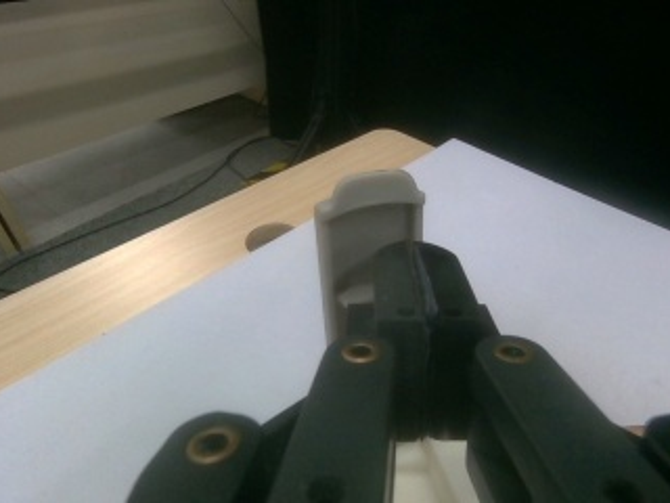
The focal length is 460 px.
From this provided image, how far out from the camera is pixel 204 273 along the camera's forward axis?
0.377m

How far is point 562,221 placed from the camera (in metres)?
0.400

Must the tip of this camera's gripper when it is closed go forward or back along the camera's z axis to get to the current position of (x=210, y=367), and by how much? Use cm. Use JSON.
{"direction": "forward", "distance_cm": 17.1}

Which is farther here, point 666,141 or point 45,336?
point 666,141

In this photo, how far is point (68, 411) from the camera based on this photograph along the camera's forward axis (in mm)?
260

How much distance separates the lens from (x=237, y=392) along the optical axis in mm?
270

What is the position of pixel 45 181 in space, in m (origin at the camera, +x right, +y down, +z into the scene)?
(-1.009, -0.245, 1.651)

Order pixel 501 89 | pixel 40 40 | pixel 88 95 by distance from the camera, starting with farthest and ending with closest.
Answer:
pixel 88 95, pixel 40 40, pixel 501 89

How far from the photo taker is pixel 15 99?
1.196m

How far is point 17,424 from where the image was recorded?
0.837 feet

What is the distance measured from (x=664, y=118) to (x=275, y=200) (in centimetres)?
66.7

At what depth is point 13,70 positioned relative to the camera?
1164mm

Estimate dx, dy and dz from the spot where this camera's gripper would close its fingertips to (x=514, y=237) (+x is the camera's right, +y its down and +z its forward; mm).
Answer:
(136, -19, 267)

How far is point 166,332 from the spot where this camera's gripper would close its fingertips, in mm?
233

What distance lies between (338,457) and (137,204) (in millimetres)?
1668

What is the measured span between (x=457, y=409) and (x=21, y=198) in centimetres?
184.7

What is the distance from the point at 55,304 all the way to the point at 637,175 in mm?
871

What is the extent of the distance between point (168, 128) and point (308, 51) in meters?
0.861

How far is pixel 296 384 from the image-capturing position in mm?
274

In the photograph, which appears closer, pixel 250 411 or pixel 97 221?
pixel 250 411

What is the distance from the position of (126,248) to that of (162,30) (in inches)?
47.67

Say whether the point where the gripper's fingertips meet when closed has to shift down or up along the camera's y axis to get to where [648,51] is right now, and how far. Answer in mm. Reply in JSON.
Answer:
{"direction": "up", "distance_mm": 323}

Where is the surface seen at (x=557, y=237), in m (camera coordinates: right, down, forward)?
(0.193, -0.012, 0.381)

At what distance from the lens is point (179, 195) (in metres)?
1.612

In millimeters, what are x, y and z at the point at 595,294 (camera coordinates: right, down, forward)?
(198, 33, 331)

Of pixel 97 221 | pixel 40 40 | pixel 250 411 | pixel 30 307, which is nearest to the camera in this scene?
pixel 250 411

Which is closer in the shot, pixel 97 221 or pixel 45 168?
pixel 97 221
